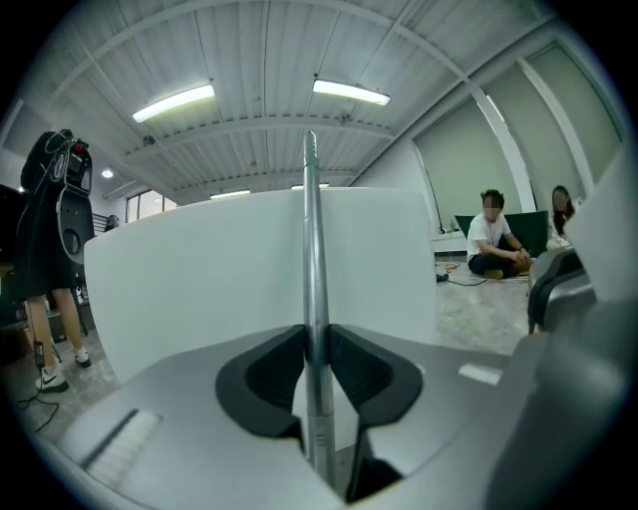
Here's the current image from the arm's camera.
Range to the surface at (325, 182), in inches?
169.8

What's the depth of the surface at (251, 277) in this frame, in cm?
17.6

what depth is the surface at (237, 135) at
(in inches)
85.7

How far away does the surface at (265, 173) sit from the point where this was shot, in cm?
373.2

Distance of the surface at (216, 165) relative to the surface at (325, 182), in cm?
298.1

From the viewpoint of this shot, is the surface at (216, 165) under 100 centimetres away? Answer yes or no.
No.

